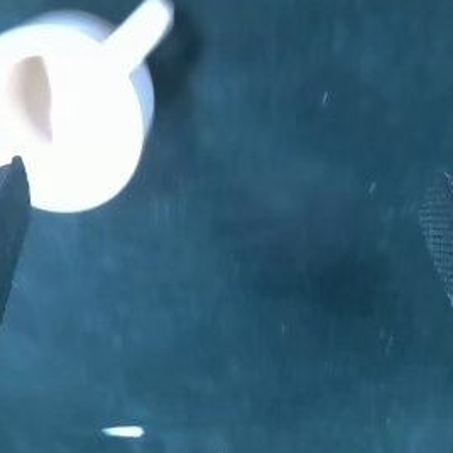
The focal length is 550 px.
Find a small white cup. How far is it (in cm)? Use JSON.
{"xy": [58, 109], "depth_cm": 19.7}
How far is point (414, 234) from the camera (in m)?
0.216
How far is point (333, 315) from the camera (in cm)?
24.0
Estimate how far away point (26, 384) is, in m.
0.264
